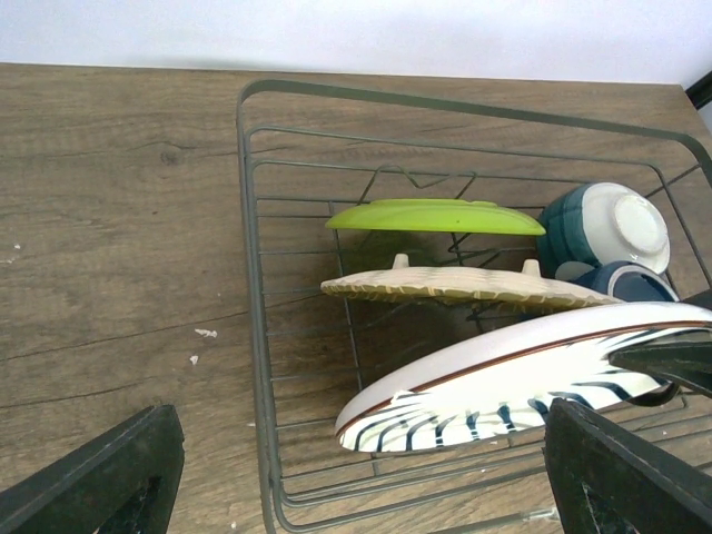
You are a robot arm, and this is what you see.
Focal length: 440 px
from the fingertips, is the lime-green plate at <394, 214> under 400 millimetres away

Yes.

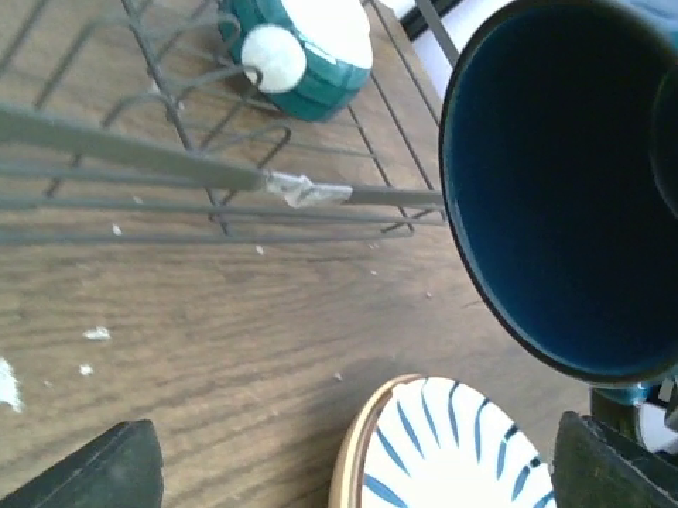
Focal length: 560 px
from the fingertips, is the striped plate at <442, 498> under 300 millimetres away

Yes.

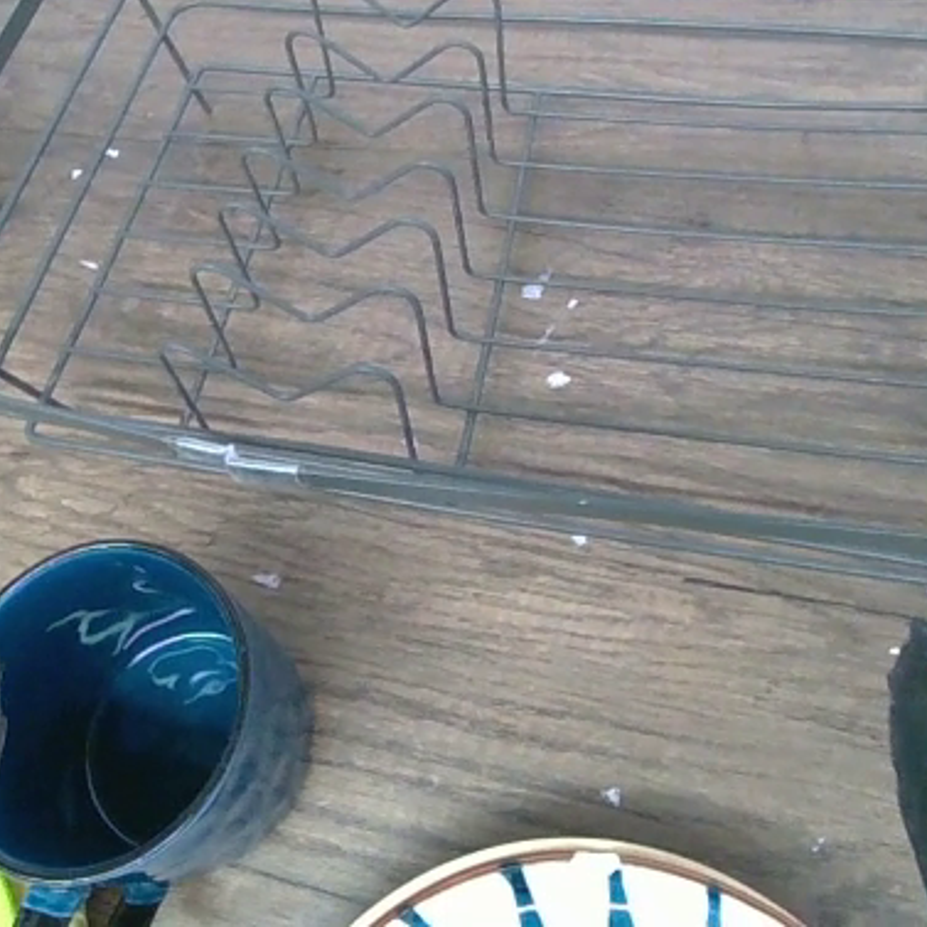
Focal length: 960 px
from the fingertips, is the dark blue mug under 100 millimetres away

No.

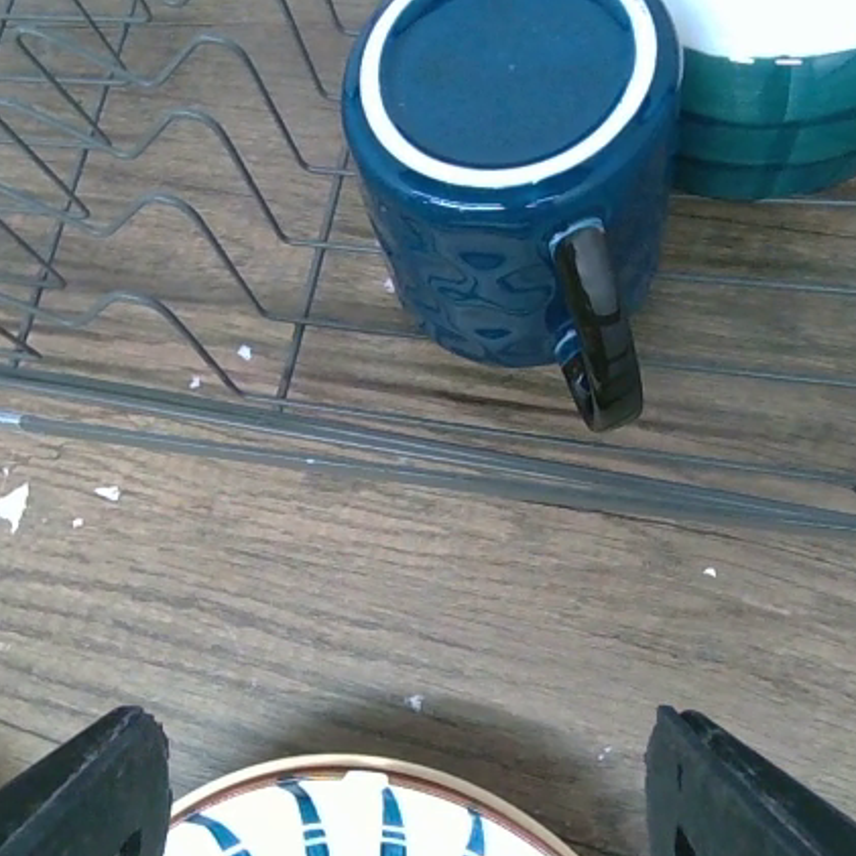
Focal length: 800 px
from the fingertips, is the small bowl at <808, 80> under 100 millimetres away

No.

